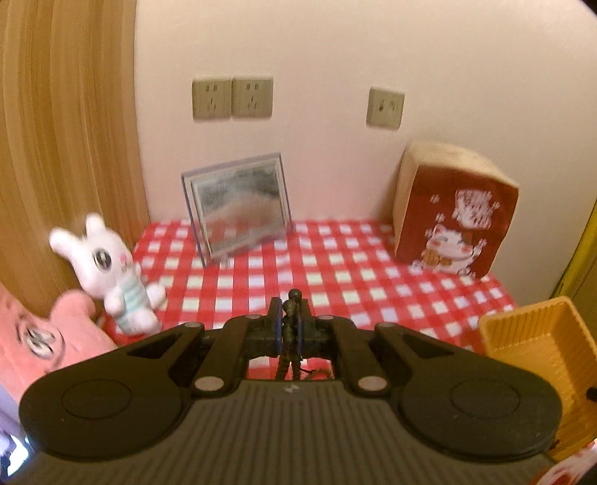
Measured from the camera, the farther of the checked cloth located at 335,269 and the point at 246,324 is the checked cloth located at 335,269.
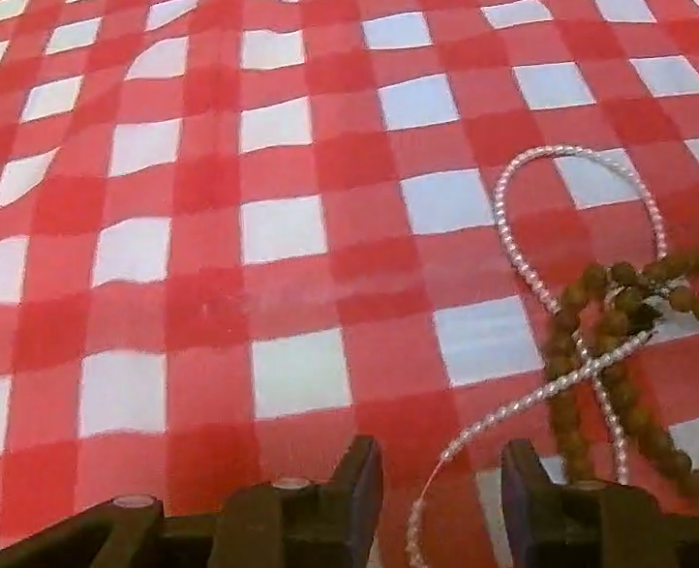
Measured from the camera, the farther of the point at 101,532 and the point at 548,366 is the point at 548,366.
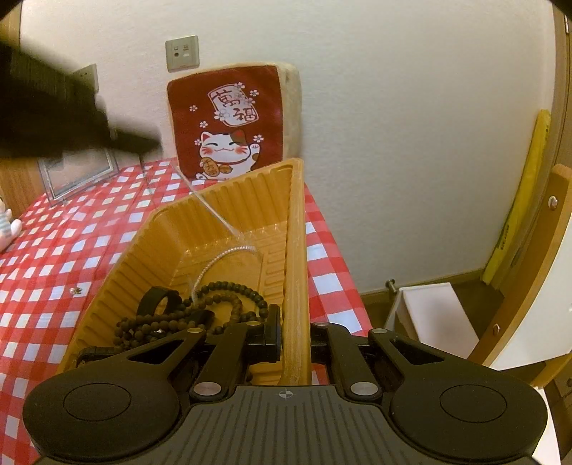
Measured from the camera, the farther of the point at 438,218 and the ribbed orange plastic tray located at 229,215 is the point at 438,218.
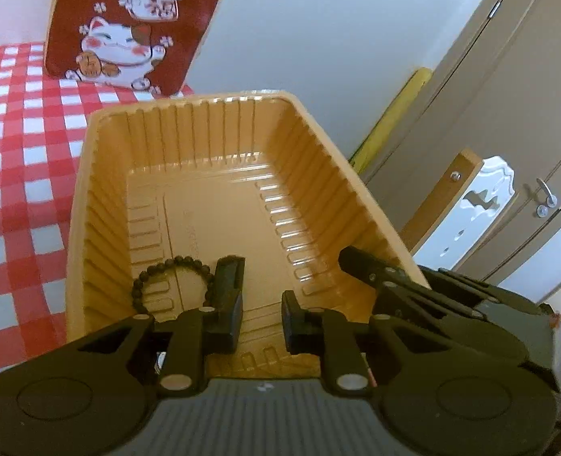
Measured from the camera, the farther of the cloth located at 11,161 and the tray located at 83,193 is the cloth.
